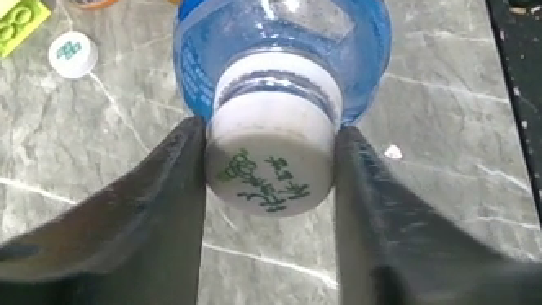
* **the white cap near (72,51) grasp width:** 30mm.
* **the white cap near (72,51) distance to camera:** 424mm.
